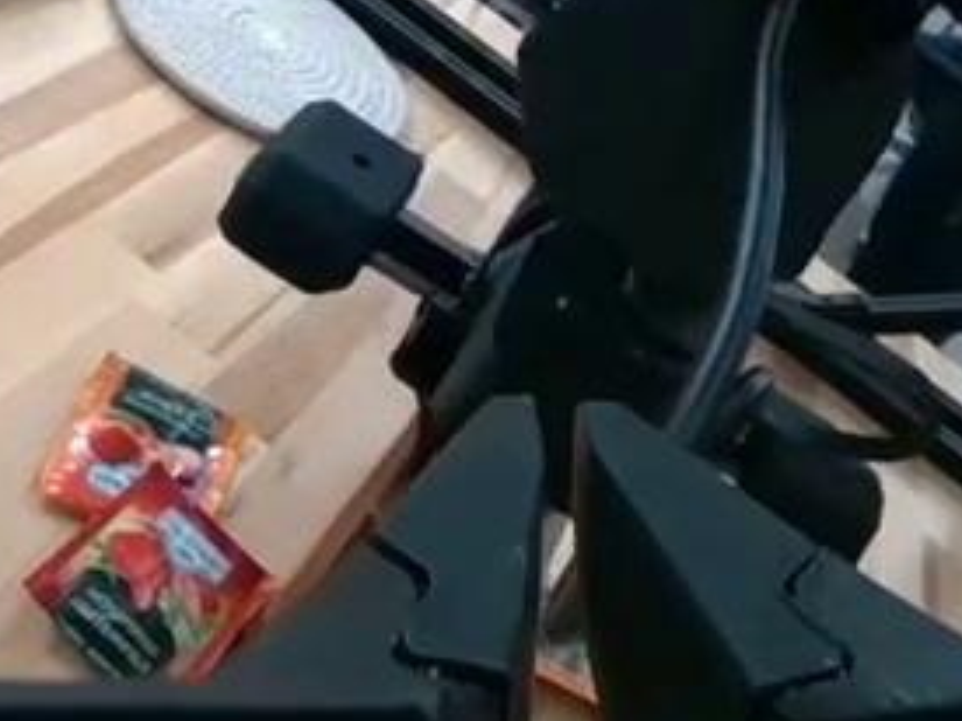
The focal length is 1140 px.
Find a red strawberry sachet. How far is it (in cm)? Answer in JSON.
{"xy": [152, 586], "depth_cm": 39.5}
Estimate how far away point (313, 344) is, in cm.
54.0
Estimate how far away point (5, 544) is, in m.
0.385
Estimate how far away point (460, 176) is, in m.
0.734
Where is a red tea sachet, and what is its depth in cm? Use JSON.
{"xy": [141, 421], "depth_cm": 44.6}
